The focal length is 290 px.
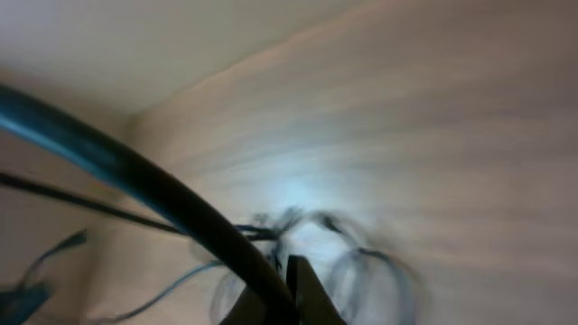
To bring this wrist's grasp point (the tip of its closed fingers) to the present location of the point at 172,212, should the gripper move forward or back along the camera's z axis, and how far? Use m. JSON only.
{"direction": "back", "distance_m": 0.044}

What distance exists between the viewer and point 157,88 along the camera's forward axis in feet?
2.52

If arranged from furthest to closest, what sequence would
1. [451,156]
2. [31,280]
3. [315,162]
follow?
1. [31,280]
2. [315,162]
3. [451,156]

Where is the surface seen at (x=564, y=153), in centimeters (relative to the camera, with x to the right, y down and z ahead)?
(24.8, -0.8, 25.8)

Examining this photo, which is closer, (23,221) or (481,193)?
(481,193)

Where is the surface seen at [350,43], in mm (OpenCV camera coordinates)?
(98, -179, 442)

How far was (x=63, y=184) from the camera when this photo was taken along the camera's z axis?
81.6cm

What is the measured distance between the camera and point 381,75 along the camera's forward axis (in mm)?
395

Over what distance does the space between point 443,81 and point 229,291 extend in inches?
16.86

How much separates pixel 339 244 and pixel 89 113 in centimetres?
89.0

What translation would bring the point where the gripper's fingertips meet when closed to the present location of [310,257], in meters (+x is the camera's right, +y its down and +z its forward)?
(0.033, 0.094, 0.298)

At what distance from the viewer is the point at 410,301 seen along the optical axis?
1.000ft

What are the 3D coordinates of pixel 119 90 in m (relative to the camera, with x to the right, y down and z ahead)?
(-0.450, -0.193, 0.787)

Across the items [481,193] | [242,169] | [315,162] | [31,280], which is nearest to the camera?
[481,193]

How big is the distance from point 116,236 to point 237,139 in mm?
489

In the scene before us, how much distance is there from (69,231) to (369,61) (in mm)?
892

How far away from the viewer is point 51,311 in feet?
2.49

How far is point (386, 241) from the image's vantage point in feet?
1.10

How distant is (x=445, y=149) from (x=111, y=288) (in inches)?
31.71

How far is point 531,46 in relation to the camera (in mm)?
294

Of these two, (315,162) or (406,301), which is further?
(315,162)

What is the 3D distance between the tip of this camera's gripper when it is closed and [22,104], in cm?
7.8

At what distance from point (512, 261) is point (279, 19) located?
47.4 centimetres

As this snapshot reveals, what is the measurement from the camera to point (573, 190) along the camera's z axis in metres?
0.25

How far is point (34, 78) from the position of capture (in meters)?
0.76

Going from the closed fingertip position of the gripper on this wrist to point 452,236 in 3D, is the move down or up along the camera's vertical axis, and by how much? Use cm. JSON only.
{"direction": "down", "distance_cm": 4.1}
